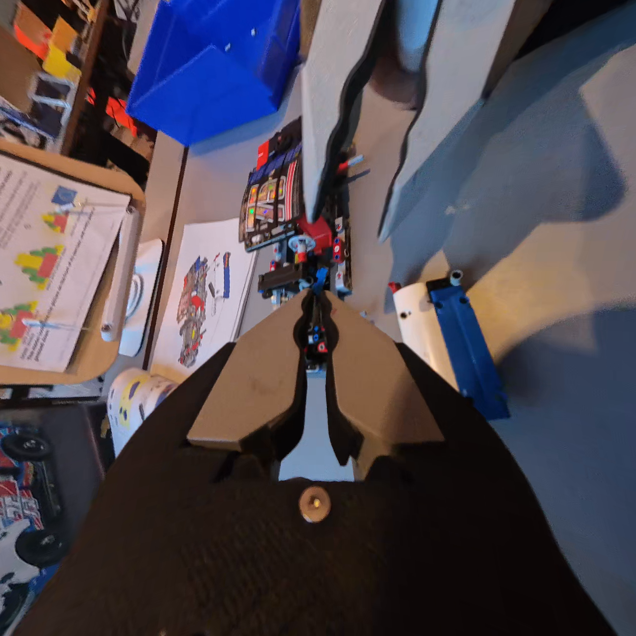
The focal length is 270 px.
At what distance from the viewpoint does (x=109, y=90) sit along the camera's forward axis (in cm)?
153.1

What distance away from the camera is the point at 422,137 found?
0.365ft

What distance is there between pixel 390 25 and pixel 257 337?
0.518 feet

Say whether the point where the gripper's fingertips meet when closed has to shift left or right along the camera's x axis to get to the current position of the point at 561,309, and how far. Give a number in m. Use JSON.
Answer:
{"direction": "right", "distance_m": 0.147}

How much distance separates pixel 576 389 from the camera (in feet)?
0.492

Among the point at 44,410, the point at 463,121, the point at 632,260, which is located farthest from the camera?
the point at 44,410

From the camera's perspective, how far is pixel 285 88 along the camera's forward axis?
37.3cm

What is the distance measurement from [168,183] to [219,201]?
222 millimetres

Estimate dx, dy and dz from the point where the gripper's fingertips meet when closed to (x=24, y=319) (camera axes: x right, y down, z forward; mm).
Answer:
(-385, 17, 198)

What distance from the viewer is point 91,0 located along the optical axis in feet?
9.695

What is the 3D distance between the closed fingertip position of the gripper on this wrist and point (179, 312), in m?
0.338

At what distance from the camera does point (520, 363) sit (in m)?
0.167

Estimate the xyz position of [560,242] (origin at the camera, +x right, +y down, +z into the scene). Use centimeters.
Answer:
(15.2, -4.7, 16.7)

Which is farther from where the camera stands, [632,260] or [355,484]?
[632,260]

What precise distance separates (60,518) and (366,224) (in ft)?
1.961

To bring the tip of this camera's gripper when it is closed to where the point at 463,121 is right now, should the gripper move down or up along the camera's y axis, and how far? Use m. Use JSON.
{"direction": "up", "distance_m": 0.064}

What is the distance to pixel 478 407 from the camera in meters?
0.159

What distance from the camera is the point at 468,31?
9.9 cm

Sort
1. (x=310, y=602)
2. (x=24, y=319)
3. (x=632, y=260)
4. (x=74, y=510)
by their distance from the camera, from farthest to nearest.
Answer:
(x=74, y=510), (x=24, y=319), (x=632, y=260), (x=310, y=602)

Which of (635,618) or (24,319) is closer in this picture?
(635,618)

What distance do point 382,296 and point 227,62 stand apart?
0.325 meters

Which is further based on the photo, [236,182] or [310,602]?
[236,182]

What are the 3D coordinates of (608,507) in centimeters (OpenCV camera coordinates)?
(14.7, 9.6, 13.5)

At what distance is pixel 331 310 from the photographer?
0.113 meters

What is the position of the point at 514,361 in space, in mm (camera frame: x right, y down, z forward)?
(124, 27, 168)

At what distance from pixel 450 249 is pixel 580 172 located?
3.28 inches

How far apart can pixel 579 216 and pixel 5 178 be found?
0.651 m
